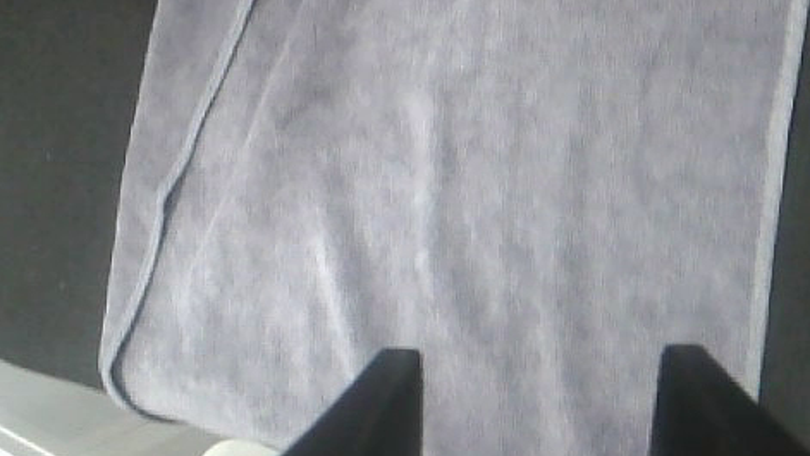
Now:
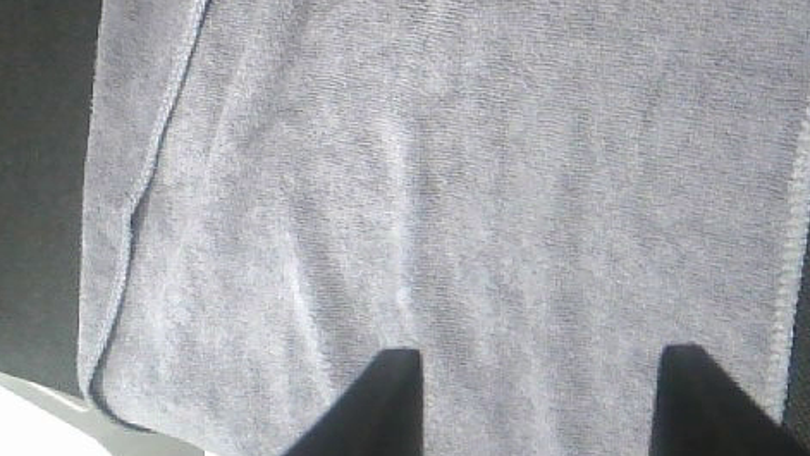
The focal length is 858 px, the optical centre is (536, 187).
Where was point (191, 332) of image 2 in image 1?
[218, 307]
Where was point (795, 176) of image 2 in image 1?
[771, 129]
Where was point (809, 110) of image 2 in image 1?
[782, 71]
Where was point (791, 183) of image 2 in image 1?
[769, 135]
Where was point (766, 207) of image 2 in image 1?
[747, 157]
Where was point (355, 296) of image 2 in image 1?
[377, 263]
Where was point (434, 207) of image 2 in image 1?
[454, 174]
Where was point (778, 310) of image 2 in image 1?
[758, 249]
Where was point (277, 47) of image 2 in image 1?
[319, 33]
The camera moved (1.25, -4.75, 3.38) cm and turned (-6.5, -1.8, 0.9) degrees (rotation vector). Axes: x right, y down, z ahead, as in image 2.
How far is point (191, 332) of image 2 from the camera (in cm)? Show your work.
Match in image 1: (218, 307)
Lens distortion: small
With the camera's turn undone = (218, 307) rotated by (6.5, 1.8, -0.9) degrees = (252, 213)
Disparity in y = 213 - 332 = -119 px
Pixels from centre = 213 - 187 = 26 px
Depth = (focal length × move down - pixels from centre × move ahead) / disparity = (858 × (-4.75) - 26 × 3.38) / (-119) = (-4075.5 - 87.88) / (-119) = -4163.38 / (-119) = 35.0 cm
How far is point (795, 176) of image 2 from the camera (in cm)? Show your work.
Match in image 1: (771, 129)
Lens distortion: small
With the camera's turn undone = (771, 129) rotated by (6.5, 1.8, -0.9) degrees = (802, 25)
Disparity in y = 25 - 176 = -151 px
Pixels from centre = 25 - 187 = -162 px
Depth = (focal length × move down - pixels from centre × move ahead) / disparity = (858 × (-4.75) - (-162) × 3.38) / (-151) = (-4075.5 - (-547.56)) / (-151) = -3527.94 / (-151) = 23.4 cm
